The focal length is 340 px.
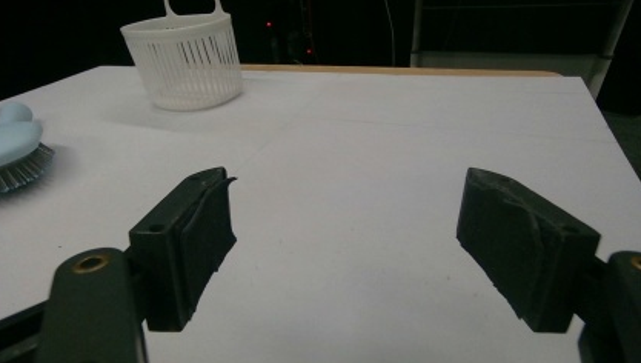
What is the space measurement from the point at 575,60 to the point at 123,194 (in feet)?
5.709

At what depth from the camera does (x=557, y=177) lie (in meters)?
0.232

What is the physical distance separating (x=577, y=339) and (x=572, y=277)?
10.7cm

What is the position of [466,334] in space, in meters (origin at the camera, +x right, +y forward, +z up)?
(0.065, 0.149, -0.068)

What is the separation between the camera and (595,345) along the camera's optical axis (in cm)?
6.4

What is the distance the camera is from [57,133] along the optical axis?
1.277 feet

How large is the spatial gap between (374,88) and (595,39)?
4.770 feet

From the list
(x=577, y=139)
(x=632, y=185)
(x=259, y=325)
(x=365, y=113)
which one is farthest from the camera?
(x=365, y=113)

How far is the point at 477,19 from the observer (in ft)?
4.769

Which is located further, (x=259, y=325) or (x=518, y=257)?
(x=259, y=325)

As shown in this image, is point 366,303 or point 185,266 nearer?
point 185,266

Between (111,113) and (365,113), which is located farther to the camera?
(111,113)

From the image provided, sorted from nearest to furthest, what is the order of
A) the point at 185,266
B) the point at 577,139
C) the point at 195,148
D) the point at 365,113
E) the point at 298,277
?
the point at 185,266
the point at 298,277
the point at 577,139
the point at 195,148
the point at 365,113

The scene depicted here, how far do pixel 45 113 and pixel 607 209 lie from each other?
61.4cm

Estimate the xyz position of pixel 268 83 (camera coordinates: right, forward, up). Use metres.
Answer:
(-0.073, 0.463, 0.136)

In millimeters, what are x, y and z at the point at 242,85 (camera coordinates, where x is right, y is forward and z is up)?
(-102, 433, 125)

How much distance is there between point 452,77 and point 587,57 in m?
1.389

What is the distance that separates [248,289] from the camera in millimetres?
179

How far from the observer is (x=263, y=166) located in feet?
0.920

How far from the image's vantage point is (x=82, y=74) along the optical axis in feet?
1.953

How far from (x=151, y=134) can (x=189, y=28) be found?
0.119 m

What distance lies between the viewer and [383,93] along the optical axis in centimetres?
39.6

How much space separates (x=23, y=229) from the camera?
238 mm
